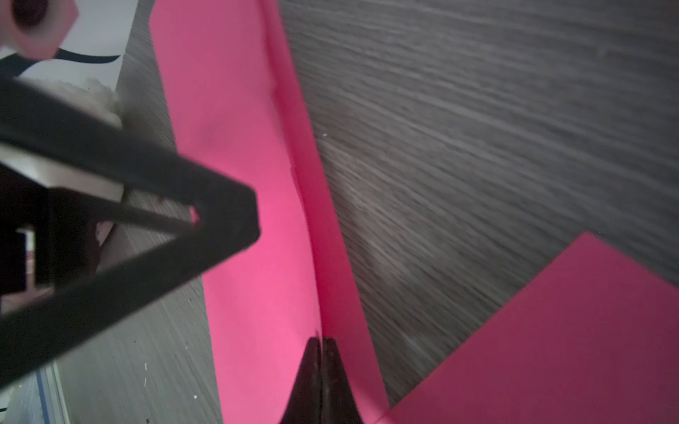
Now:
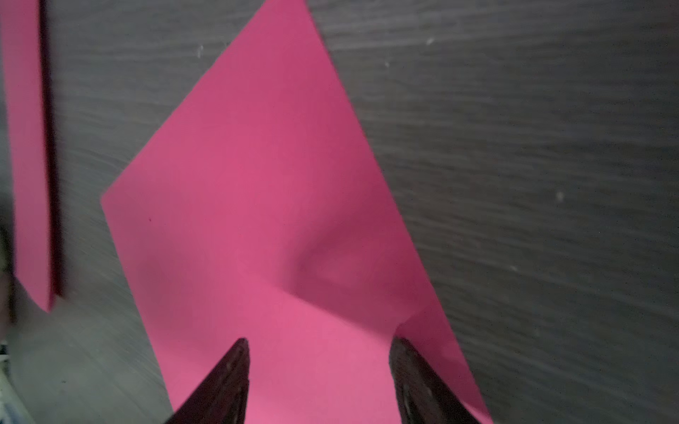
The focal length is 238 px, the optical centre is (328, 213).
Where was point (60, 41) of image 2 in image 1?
out of view
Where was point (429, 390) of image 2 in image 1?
on the gripper
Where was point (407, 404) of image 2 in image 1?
on the gripper
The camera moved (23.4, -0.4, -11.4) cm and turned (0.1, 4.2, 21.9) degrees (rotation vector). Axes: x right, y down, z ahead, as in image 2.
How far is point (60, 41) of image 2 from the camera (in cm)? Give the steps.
Same point in image 1: out of view, so can't triangulate
Depth ≈ 18.1 cm
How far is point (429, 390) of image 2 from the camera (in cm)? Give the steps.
Same point in image 1: it moves with the camera, so can't triangulate
Depth ≈ 6.7 cm
